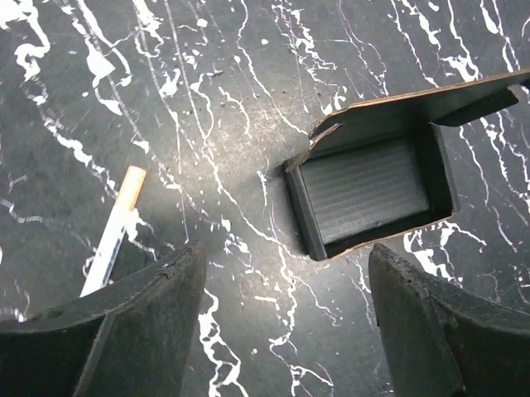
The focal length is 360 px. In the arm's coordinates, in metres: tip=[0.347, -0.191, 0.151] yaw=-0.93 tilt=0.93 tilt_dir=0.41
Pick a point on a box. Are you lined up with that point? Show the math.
Box: at (369, 181)
Spot straight below the gripper: (237, 228)
Gap right in the image ≈ 0.113 m
Gap up in the image ≈ 0.038 m
Image right, in the arm's axes = (cos(yaw), sin(yaw)) = (cos(-0.93), sin(-0.93)) = (0.598, -0.802)
Image up, in the arm's axes = (-sin(yaw), cos(yaw)) = (0.802, 0.598)
Move = gap right × image right + gap up × image up = 0.113 × (0.598, -0.802) + 0.038 × (0.802, 0.598) = (0.098, -0.068) m
Target = tip + move = (0.347, -0.191) + (0.098, -0.068) = (0.445, -0.259) m
Distance to move = √(0.098² + (-0.068)²) = 0.119 m
Lined up (within 0.02 m)? 0.119 ≥ 0.02, so no
